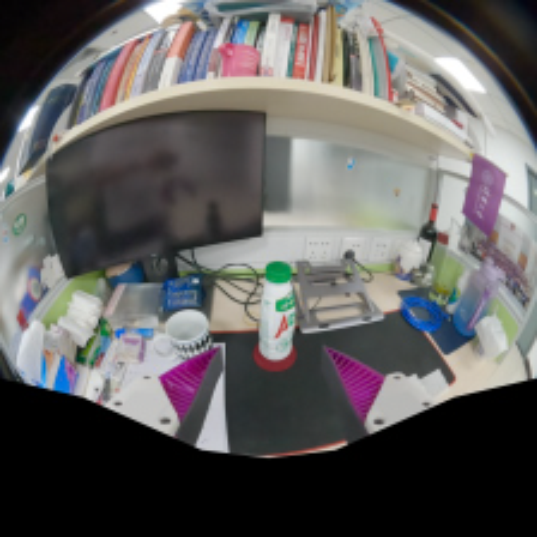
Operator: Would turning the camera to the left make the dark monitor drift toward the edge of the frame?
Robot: No.
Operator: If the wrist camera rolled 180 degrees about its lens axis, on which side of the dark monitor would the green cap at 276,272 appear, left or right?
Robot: Left.
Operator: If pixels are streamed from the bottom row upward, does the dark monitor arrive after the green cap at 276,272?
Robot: Yes.
